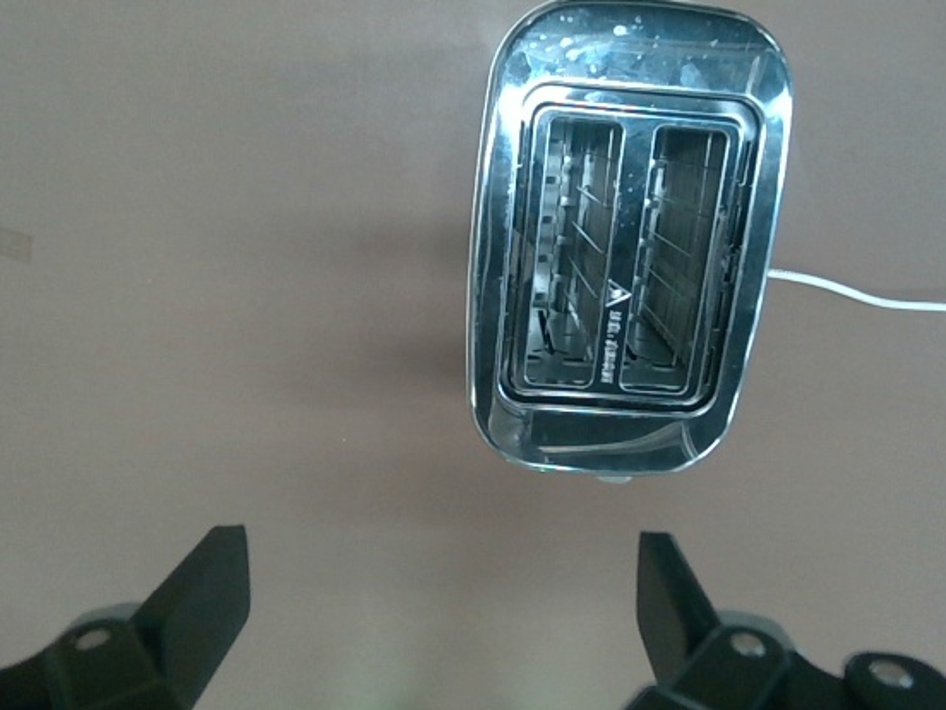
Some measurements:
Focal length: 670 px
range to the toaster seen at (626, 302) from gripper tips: 0.210 m
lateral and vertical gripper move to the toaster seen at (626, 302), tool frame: right by 0.083 m, up by 0.039 m
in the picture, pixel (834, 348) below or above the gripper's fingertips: above
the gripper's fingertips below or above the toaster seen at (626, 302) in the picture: below
